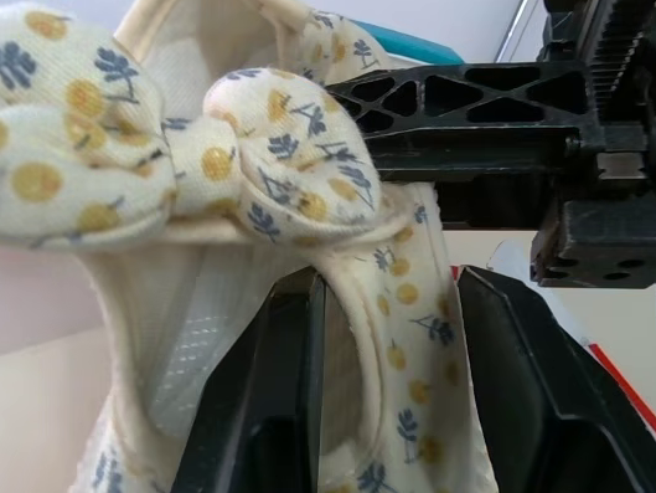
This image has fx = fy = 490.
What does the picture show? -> A black robot gripper is around part of a cream fabric item with a bow, seen up close against a pale background.
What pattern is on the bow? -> Yellow fruit-like dots and blue-grey leafy sprigs
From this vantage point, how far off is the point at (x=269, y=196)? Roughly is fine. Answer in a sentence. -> The distance from the camera to the point at (x=269, y=196) is 3in.
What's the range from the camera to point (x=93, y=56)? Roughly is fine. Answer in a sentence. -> Judging by eye, point (x=93, y=56) is 3in from the camera.
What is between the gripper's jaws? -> Part of a cream fabric item
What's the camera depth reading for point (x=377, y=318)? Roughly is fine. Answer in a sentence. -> The depth of point (x=377, y=318) is 3in.
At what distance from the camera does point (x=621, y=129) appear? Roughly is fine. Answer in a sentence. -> The estimated depth of point (x=621, y=129) from the camera is 4in.
